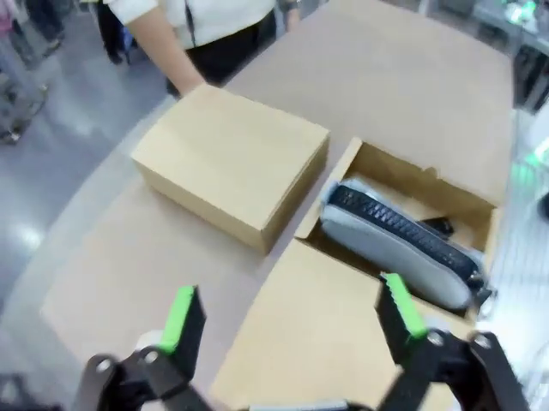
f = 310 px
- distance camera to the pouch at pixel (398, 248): 12.1 inches
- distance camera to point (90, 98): 71.2 inches
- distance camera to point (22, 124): 69.2 inches
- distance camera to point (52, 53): 89.0 inches
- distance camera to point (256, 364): 12.0 inches
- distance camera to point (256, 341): 12.4 inches
